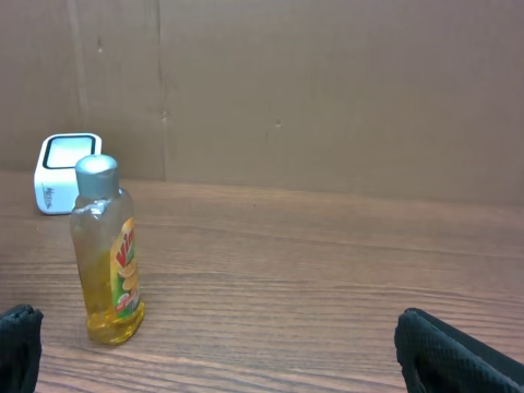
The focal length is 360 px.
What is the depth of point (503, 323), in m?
0.353
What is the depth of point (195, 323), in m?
0.340
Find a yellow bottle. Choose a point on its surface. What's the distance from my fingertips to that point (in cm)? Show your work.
Where the fingertips would meet: pixel (226, 324), depth: about 9.5 cm
Yellow bottle: pixel (103, 212), depth: about 27.0 cm
Ahead = object depth - fingertip depth = 27.0 - 9.5 = 17.5 cm
Right of the fingertips: about -9.4 cm
Down from the fingertips: about -2.1 cm
Total distance = sqrt(ahead^2 + right^2 + down^2) = sqrt(17.5^2 + (-9.4)^2 + (-2.1)^2) = 20.0 cm
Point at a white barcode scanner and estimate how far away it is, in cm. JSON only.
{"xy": [67, 147], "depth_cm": 54.7}
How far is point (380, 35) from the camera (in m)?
0.512
